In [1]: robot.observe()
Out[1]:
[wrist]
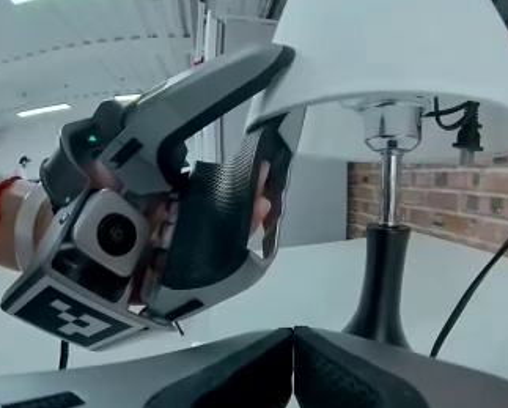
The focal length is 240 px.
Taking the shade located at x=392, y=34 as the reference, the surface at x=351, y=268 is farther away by 341 mm.
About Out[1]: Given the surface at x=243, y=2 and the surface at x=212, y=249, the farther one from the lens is the surface at x=243, y=2.
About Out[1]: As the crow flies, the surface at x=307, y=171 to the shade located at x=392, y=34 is 799 mm.
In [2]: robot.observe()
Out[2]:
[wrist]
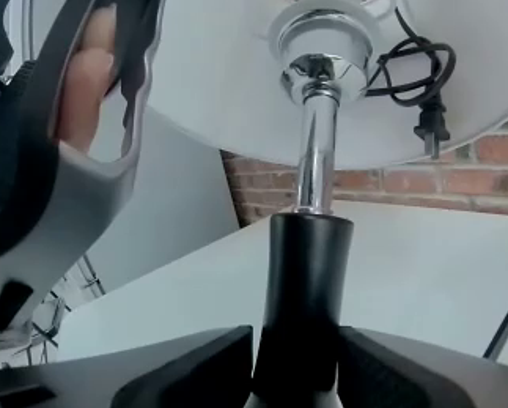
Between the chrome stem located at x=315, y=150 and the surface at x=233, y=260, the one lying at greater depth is the surface at x=233, y=260.
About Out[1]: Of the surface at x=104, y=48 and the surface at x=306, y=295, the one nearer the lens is the surface at x=306, y=295.
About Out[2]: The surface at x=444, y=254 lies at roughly 246 mm from the camera.
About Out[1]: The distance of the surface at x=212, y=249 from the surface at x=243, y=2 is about 2575 mm.
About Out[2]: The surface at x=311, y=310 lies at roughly 90 mm from the camera.
